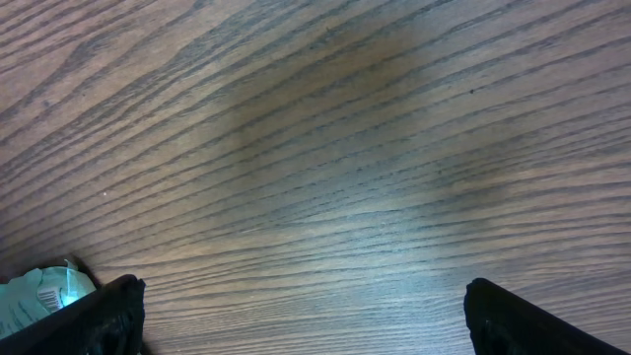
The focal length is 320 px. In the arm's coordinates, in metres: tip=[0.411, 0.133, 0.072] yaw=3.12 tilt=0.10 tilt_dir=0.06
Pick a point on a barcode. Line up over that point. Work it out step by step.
Barcode: at (46, 295)
Going straight down, the gripper lands at: (327, 180)
Error right in the picture ≈ -0.178 m
Error up in the picture ≈ -0.084 m
Picture right, in the arm's axes = (cos(yaw), sin(yaw)) = (cos(3.12), sin(3.12)) = (-1.000, 0.022)
Picture up, in the arm's axes = (-sin(yaw), cos(yaw)) = (-0.022, -1.000)
Move = error right * picture right + error up * picture up = -0.178 * (-1.000, 0.022) + (-0.084) * (-0.022, -1.000) = (0.180, 0.080) m
New position = tip + move = (0.411, 0.133) + (0.180, 0.080) = (0.591, 0.213) m
Distance to move = sqrt(0.180^2 + 0.080^2) = 0.197 m
Lined up before moving (within 0.02 m)? 0.197 >= 0.02, so no
